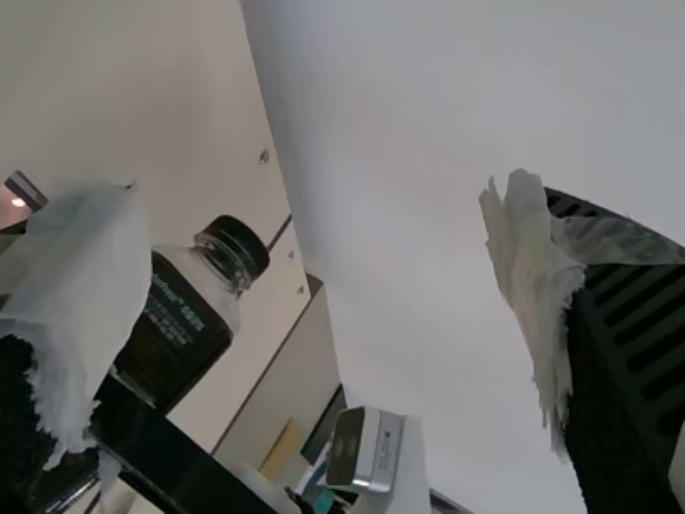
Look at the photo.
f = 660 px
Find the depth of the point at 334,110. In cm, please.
~61.5 cm.

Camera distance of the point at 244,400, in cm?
~95.4 cm.

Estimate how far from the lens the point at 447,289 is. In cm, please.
~77.9 cm.

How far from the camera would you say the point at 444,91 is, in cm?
~51.3 cm.

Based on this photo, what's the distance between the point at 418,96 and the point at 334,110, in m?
~0.107 m.

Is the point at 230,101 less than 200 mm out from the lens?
No.

